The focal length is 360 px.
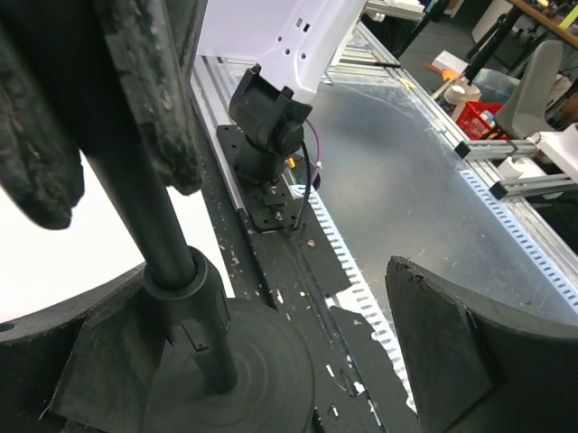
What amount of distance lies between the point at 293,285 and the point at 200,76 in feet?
1.383

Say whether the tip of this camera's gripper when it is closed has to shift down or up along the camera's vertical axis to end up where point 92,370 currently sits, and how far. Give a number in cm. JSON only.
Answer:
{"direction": "down", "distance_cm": 1.7}

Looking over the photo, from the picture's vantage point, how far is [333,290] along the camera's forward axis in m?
0.426

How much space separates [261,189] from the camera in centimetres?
48.2

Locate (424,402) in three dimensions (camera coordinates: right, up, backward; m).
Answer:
(0.042, -0.057, -0.109)

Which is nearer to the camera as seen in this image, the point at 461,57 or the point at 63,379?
the point at 63,379

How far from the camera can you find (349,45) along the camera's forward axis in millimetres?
916

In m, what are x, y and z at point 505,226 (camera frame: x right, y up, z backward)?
(0.383, -0.015, -0.625)

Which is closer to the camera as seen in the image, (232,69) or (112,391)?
(112,391)

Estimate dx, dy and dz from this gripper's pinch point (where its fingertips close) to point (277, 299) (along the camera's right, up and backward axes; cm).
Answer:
(-1.0, -7.2, -24.9)

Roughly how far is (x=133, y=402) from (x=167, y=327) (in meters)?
0.023

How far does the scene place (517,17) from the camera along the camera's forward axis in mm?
2503

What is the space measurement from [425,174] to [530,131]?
1.727m

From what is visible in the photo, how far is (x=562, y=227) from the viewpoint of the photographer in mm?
810

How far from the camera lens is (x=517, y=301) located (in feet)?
1.695

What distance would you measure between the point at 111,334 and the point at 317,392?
0.305m

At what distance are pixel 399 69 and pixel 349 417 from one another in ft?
2.790

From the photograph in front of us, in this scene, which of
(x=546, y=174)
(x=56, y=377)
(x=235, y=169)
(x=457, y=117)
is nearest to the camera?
(x=56, y=377)

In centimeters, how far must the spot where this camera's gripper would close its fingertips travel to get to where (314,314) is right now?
26.9

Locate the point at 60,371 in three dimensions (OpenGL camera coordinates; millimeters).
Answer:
(-46, -31, -70)

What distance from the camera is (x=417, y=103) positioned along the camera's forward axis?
0.828 meters

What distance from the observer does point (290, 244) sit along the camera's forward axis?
449mm

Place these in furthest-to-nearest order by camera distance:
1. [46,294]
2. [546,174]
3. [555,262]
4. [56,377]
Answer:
[546,174] > [555,262] > [46,294] > [56,377]

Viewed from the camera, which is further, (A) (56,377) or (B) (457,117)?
(B) (457,117)

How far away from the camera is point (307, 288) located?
41.8cm

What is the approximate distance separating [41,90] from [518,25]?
3.841 metres

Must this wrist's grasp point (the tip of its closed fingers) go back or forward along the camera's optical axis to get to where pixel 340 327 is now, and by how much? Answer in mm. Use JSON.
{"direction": "forward", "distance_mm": 248}
